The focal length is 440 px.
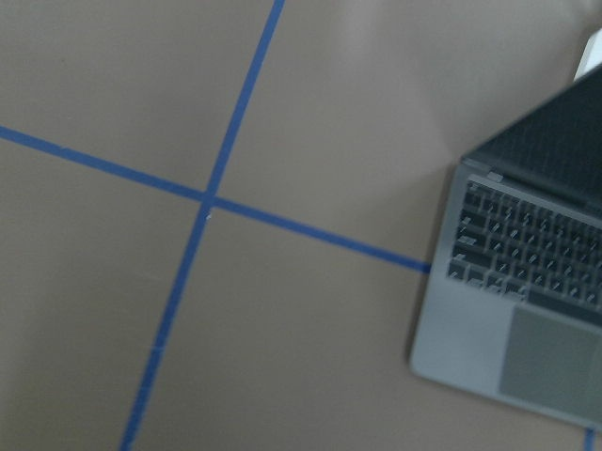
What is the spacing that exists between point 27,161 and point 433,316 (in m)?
0.384

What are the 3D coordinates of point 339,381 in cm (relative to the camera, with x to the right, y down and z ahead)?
(3.3, 13.4, 37.6)

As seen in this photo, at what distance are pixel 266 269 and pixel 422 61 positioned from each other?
25.9 cm

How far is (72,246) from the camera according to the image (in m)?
0.372

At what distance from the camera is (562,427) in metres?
0.388

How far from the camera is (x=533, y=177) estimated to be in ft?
1.369

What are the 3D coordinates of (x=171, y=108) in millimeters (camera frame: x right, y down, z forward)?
(-119, -110, 403)

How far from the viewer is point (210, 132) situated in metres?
0.403

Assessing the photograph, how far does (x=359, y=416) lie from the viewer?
373mm

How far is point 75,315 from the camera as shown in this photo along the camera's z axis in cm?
36.5

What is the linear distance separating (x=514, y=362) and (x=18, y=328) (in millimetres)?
428

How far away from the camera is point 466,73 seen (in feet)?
1.438

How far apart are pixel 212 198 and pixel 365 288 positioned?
16.0 cm

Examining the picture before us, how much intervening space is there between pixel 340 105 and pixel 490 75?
0.524ft

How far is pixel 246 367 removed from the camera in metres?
0.371

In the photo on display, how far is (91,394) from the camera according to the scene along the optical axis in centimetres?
35.7

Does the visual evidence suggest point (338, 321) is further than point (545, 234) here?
No

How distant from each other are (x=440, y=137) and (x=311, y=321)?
0.216 metres

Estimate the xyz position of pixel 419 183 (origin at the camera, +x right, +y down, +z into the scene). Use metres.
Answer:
(0.112, -0.041, 0.414)

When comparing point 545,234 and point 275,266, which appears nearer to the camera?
point 275,266
